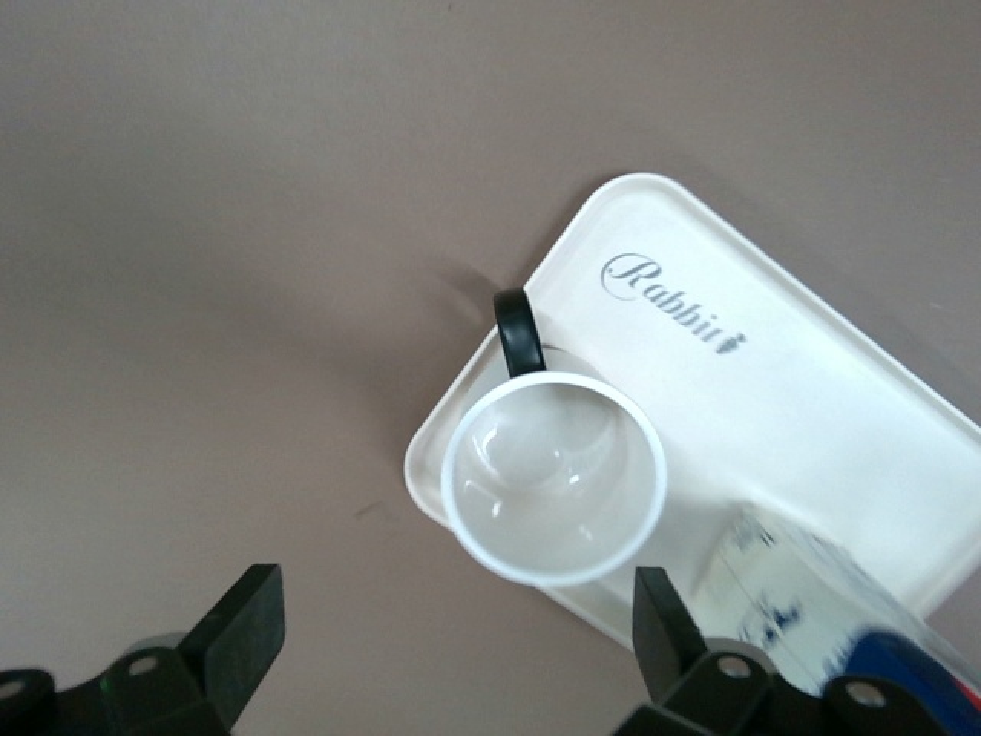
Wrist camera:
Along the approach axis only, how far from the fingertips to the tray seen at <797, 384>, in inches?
6.5 inches along the approach axis.
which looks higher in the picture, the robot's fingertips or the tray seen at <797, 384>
In the picture, the tray seen at <797, 384> appears higher than the robot's fingertips.
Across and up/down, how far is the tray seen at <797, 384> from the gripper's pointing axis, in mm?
Move the gripper 176 millimetres to the right and 43 millimetres up.
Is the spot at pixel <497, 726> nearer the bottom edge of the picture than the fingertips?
Yes.
